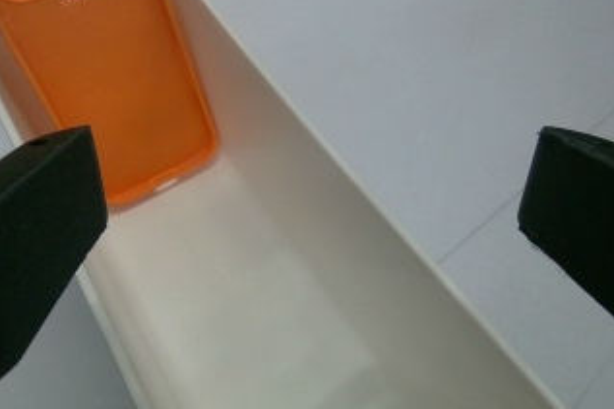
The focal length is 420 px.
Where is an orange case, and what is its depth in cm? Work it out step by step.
Position in the image: (80, 14)
Opposite edges: (33, 82), (166, 3)
Apparent size = sqrt((166 - 33)^2 + (82 - 3)^2) = 155 px
Actual size: about 7.3 cm
Depth = focal length * actual size / apparent size = 420 * 7.3 / 155 = 19.8 cm
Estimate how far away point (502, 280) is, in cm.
24.0
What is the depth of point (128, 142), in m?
0.223
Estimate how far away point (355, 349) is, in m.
0.208
